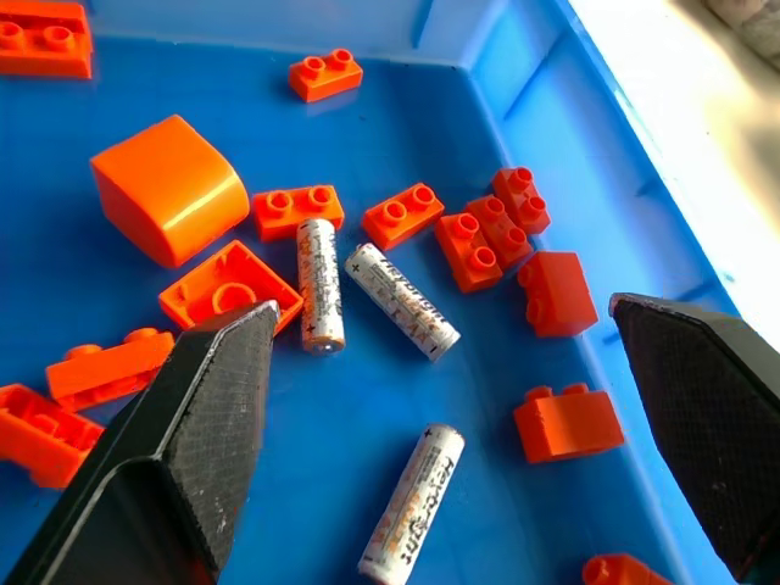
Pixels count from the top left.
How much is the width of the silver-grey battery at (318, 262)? Somewhere near 1.4cm.
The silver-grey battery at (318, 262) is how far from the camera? 16.5cm.
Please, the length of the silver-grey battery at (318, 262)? About 4.8cm.
